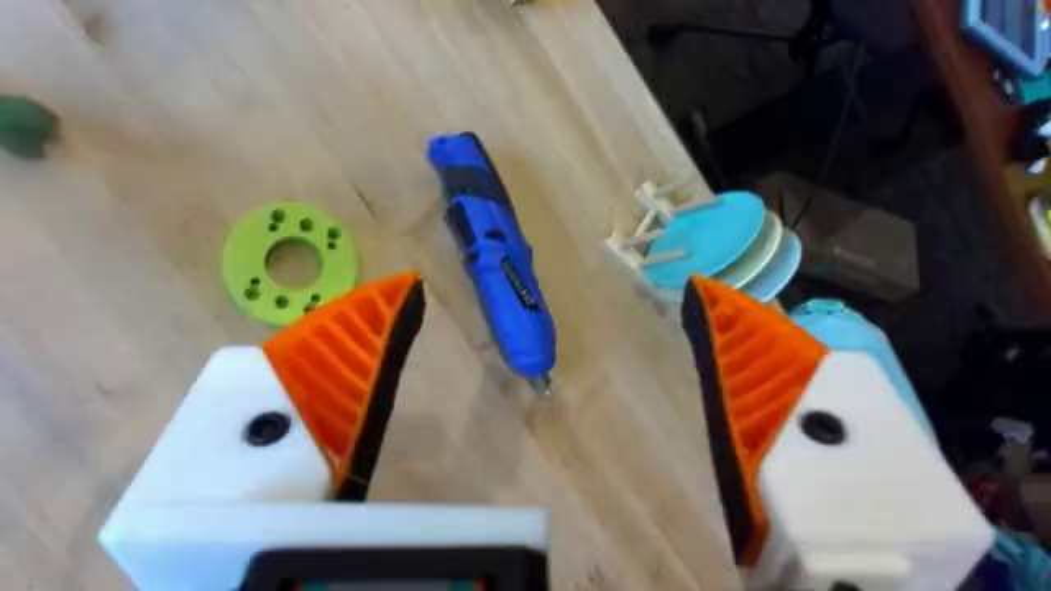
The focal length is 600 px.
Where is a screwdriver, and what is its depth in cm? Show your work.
Position in the image: (491, 270)
Opposite edges: (451, 135), (547, 387)
Size in pixels = √((547 - 451)² + (387 - 135)²) = 270 px
Actual size ≈ 21.9 cm
Depth = focal length · actual size / size in pixels = 600 · 21.9 / 270 = 48.7 cm
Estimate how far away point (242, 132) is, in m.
0.443
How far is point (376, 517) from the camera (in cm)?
10.7
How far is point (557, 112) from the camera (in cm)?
57.2
